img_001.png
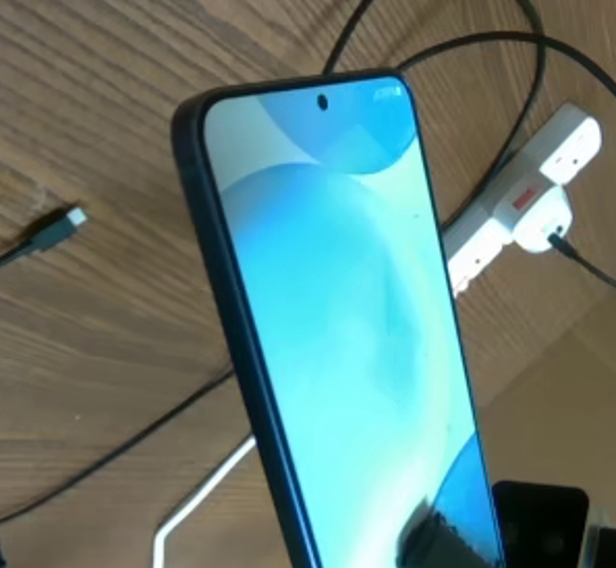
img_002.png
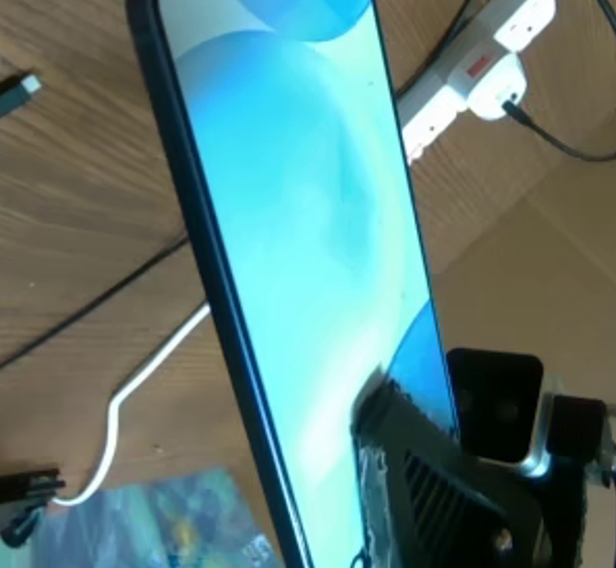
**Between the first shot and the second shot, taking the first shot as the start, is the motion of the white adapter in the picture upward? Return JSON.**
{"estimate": "yes"}

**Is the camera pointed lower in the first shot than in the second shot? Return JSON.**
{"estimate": "no"}

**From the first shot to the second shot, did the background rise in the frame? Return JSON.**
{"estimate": "yes"}

